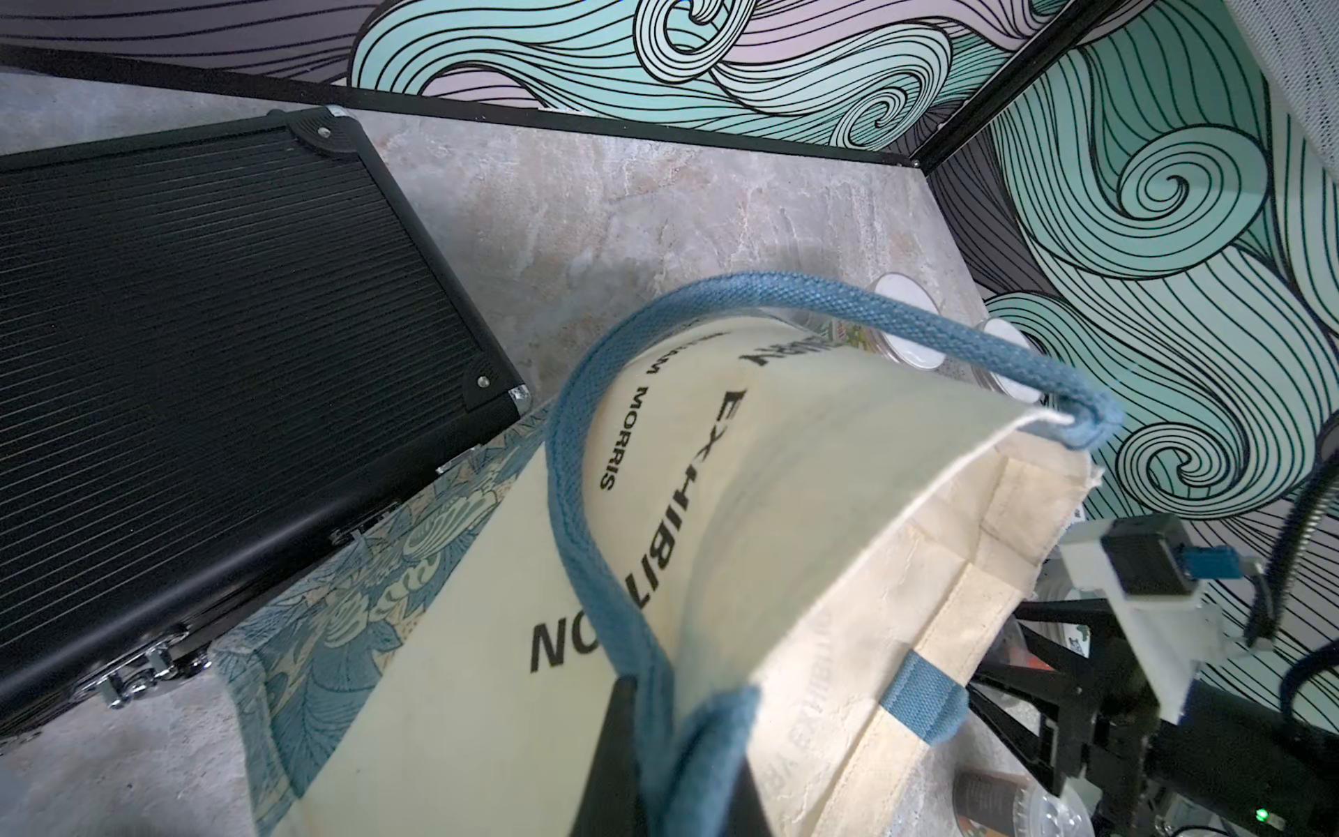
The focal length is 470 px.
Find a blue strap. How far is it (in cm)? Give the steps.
Location: (923, 699)
Opposite edges: (907, 726), (945, 674)
Apparent span = sqrt((945 - 907)**2 + (726 - 674)**2) = 64 px
True span ~ 3.2 cm
Depth = focal length * true span / apparent span = 470 * 3.2 / 64 = 23.5 cm
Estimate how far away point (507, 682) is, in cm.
12.8
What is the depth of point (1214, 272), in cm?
51.8
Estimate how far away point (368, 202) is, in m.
0.27
